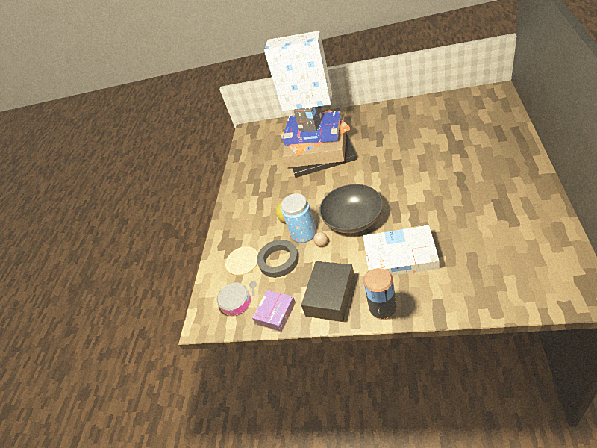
From where this photo was taken, how far away is the box located at column 274, row 310? Answer: approx. 112.2 centimetres
From the camera, how far is point column 299, row 40? Answer: approx. 126.5 centimetres
What's the distance to the can located at column 380, row 293 from the camera position? Answer: approx. 98.7 centimetres
What depth does the camera see point column 260, row 360 at? Answer: approx. 176.1 centimetres
If you measured straight from the box located at column 274, row 310 to point column 221, row 293 with a ruler, what would you get? Answer: approx. 16.2 centimetres
